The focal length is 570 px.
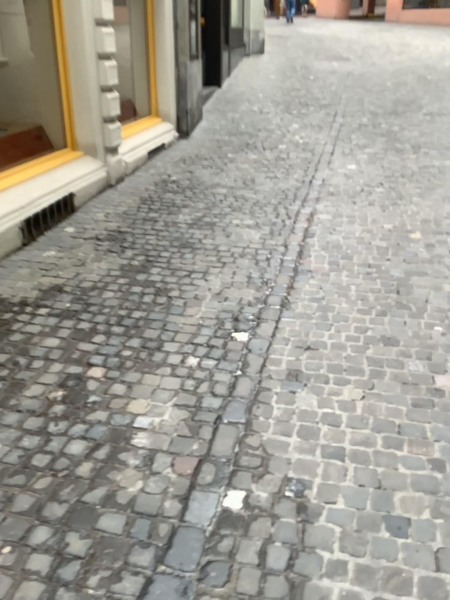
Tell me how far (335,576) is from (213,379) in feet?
3.78

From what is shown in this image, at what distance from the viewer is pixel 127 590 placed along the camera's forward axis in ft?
5.77

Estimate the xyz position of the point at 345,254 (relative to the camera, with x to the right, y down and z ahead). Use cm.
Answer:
(87, -32, 406)

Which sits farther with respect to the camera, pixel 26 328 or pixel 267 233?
pixel 267 233

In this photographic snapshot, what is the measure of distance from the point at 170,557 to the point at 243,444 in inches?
23.3

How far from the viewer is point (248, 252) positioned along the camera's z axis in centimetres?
415

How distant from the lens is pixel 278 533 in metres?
1.95

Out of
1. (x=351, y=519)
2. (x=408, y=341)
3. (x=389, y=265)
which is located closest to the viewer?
(x=351, y=519)

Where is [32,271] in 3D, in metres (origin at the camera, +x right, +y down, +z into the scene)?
(-1.32, -0.20, 3.89)

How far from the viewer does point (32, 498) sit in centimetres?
210

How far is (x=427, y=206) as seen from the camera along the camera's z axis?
482 cm

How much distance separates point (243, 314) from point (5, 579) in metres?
1.90

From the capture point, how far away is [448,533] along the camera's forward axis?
193cm

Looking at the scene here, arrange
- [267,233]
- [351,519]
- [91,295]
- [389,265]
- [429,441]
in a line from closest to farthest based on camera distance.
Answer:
[351,519] < [429,441] < [91,295] < [389,265] < [267,233]

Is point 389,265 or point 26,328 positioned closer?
point 26,328

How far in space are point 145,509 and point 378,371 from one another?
1324 mm

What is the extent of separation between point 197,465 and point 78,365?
94 cm

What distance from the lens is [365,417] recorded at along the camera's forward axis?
2.49 m

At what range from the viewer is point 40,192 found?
461cm

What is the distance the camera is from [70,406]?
8.47 feet

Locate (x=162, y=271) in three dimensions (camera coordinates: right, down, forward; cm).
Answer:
(-43, -20, 385)

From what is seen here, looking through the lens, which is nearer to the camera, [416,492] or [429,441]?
[416,492]

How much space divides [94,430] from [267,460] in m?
0.74
